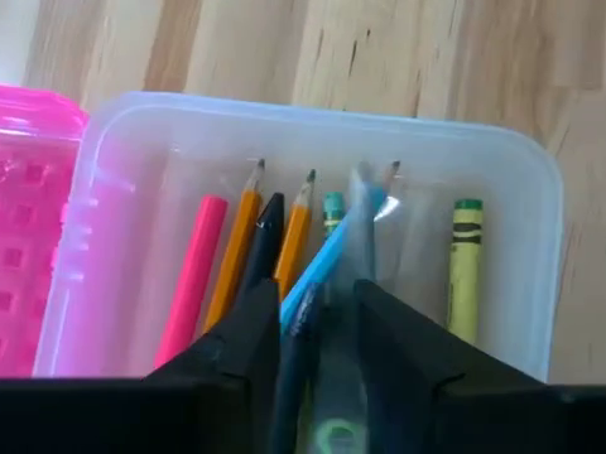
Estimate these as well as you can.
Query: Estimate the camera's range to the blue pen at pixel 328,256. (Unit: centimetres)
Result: 13.2 centimetres
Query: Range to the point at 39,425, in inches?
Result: 1.3 inches
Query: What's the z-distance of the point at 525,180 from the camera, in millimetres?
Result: 116 millimetres
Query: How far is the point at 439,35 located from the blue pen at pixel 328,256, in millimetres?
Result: 91 millimetres
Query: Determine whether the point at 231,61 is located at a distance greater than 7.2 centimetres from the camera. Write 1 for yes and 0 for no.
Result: 1
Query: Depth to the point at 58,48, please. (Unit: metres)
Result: 0.167 metres
